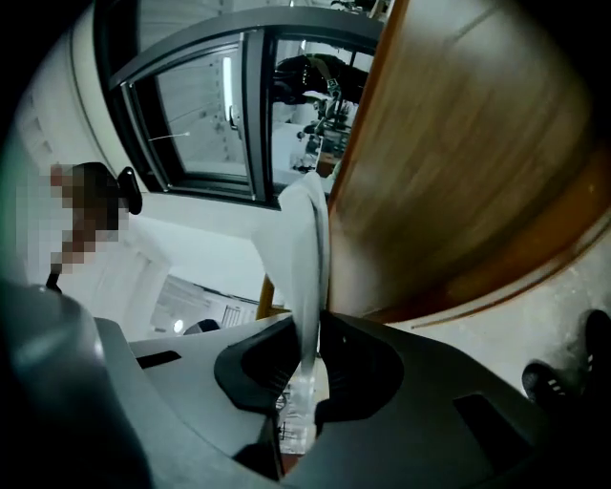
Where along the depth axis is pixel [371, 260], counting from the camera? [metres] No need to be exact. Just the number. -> 0.16
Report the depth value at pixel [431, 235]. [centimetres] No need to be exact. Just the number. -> 8
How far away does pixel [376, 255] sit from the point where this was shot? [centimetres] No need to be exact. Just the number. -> 15
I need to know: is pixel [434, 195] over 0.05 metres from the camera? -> Yes.
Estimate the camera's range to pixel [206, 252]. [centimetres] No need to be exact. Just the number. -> 99
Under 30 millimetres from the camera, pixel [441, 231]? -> No.
